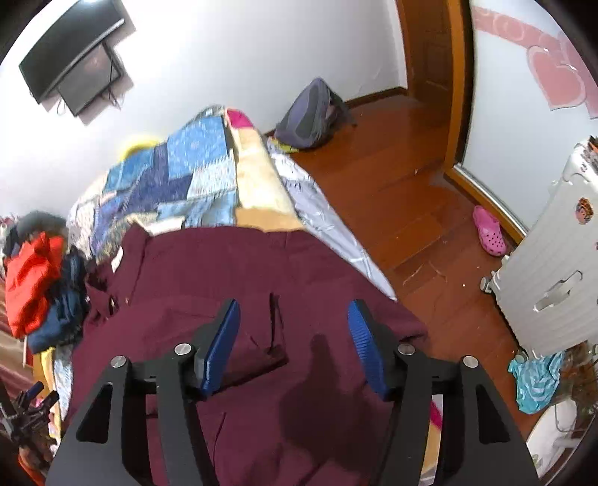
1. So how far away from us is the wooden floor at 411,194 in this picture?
93.3cm.
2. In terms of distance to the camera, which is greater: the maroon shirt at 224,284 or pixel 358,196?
Pixel 358,196.
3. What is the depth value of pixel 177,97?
104.2cm.
